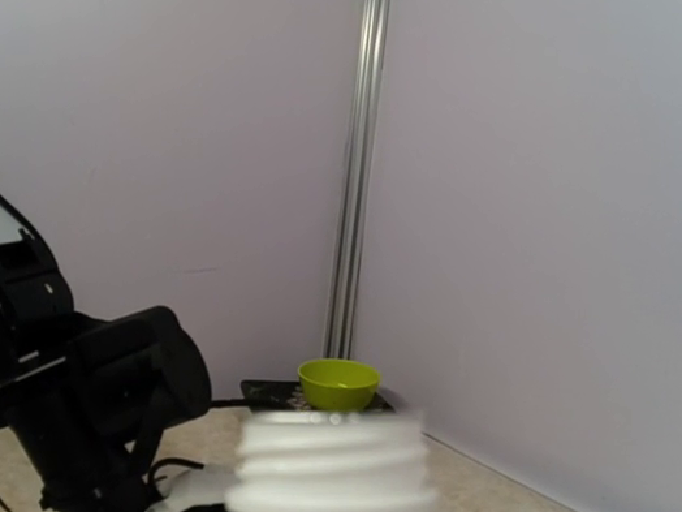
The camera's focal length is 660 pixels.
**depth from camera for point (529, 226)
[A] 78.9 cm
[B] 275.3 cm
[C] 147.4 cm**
[A]

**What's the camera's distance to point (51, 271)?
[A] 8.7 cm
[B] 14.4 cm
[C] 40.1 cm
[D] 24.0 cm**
[C]

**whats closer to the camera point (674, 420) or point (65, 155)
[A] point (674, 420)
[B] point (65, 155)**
[A]

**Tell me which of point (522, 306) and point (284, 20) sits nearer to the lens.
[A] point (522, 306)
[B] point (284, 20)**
[A]

